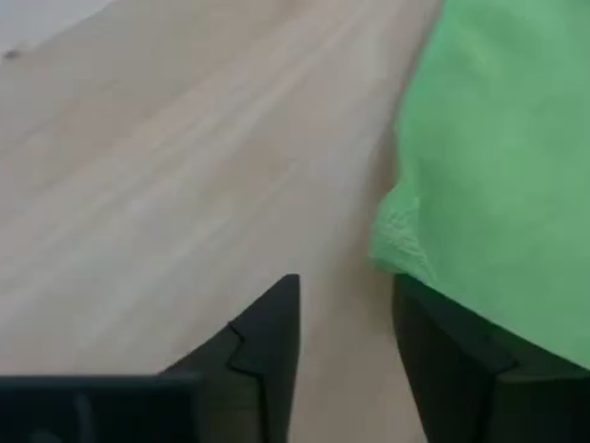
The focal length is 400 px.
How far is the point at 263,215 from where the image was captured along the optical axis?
0.141 metres

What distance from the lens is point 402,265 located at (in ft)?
0.439

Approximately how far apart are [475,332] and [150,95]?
0.437 ft

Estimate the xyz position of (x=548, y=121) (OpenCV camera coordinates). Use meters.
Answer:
(0.113, -0.045, 0.171)

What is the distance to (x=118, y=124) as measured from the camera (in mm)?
142

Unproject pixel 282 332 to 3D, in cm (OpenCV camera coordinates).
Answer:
(-0.2, 2.1, 7.4)

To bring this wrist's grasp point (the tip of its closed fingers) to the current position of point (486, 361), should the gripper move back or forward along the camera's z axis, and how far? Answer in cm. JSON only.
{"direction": "back", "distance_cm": 4.9}

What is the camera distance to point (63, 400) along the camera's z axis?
36mm

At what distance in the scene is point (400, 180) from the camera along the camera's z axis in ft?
0.494

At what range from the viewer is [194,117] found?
148 millimetres

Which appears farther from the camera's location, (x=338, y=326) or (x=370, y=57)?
(x=370, y=57)

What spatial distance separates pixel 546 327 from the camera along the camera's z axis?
5.62 inches

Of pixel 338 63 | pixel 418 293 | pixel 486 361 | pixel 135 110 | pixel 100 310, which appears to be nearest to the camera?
pixel 486 361

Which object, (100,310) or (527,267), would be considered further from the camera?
(527,267)

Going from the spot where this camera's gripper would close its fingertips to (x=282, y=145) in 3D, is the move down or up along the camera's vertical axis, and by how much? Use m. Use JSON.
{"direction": "up", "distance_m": 0.048}

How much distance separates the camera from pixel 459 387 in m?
0.067

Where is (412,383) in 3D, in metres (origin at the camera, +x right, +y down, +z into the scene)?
(0.027, 0.037, 0.090)

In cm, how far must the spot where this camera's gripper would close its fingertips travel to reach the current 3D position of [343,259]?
3.3

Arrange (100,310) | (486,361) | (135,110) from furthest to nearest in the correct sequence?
(135,110), (100,310), (486,361)

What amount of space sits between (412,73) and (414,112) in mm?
24

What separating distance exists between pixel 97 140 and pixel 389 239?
106 mm

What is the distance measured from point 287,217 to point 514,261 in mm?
89

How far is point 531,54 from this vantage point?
0.590 feet

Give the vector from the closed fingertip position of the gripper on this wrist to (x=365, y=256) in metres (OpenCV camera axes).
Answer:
(0.011, -0.007, 0.034)

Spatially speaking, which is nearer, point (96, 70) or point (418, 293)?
point (418, 293)

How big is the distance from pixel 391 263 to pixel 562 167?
0.308 feet

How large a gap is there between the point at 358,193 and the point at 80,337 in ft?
0.338
